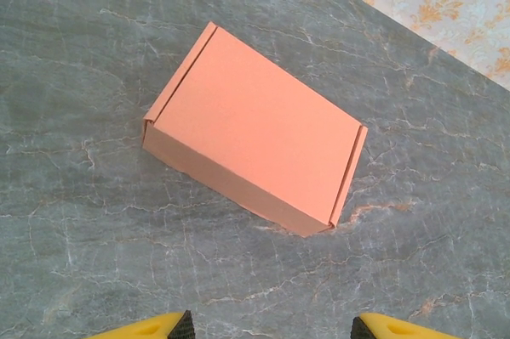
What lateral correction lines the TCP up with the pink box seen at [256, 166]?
Close to 0.012 meters to the left.
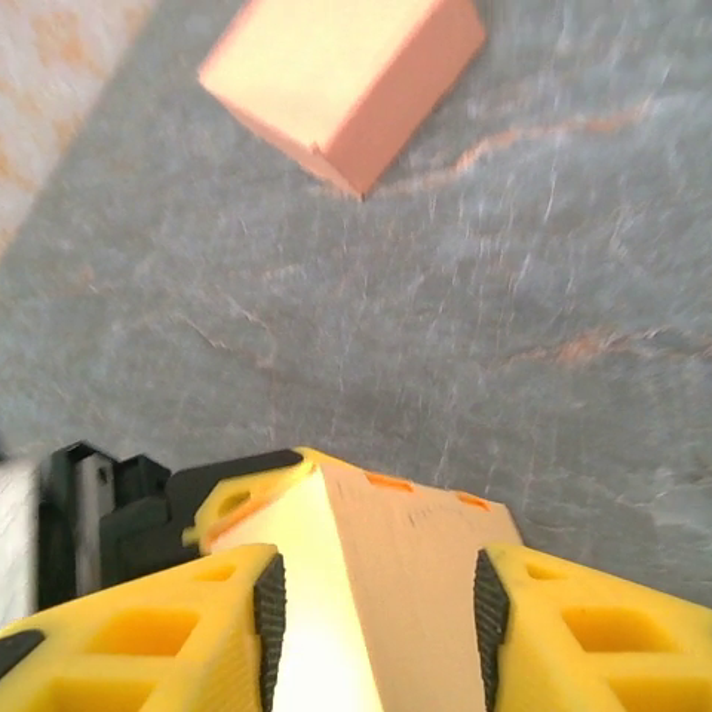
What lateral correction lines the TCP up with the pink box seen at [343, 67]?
Close to 0.017 meters to the left.
